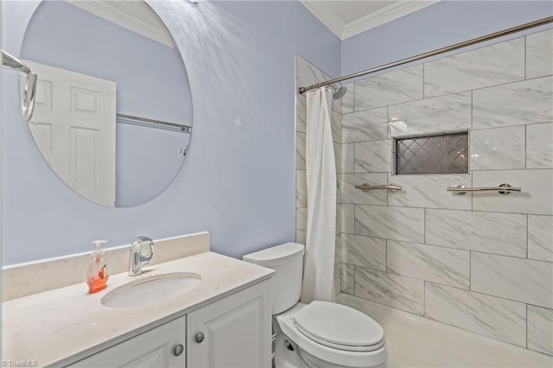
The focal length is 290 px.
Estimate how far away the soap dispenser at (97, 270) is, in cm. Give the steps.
Edges: (97, 240), (97, 292)
True size ≈ 18.9 cm
Size in the image = 292 - 240 = 52 px
Distance = focal length · true size / size in the image = 290 · 18.9 / 52 = 105.4 cm
